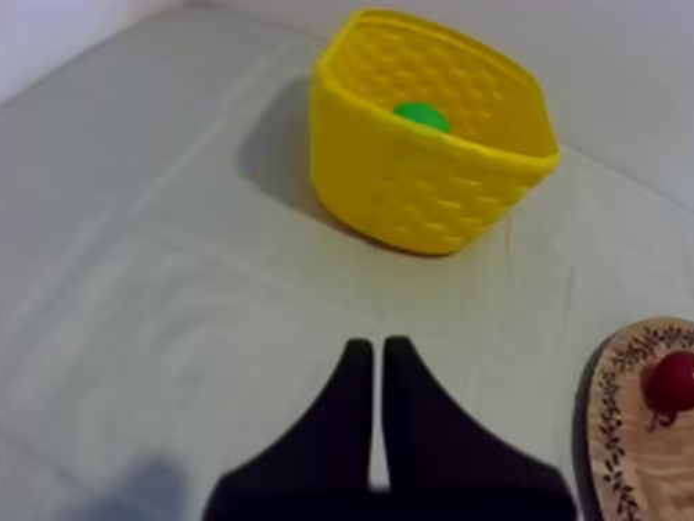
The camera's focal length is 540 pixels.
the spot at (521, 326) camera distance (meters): 0.417
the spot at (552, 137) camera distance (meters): 0.395
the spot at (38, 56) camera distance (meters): 0.474
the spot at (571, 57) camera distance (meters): 0.613
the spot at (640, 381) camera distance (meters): 0.388
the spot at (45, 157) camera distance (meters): 0.419
